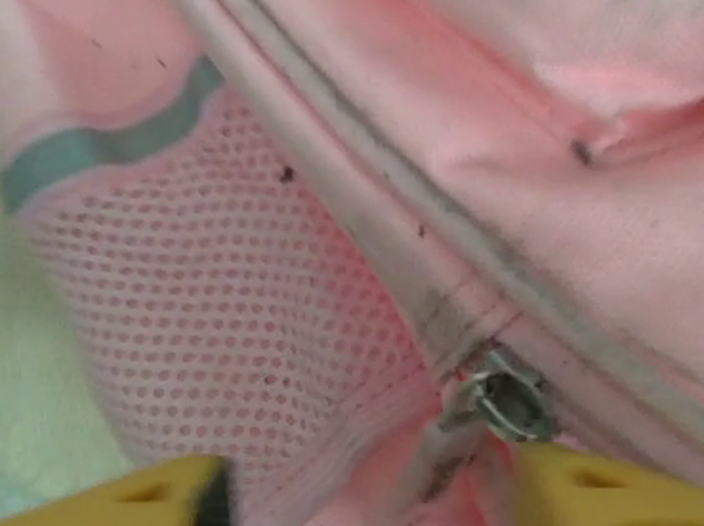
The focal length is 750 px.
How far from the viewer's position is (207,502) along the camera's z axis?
84 mm

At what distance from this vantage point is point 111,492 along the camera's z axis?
0.266ft

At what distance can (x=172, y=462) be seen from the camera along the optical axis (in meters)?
0.089

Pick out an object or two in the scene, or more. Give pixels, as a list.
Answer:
- mesh side pocket [205,311]
- zipper slider [504,399]

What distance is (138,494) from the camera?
0.269 feet
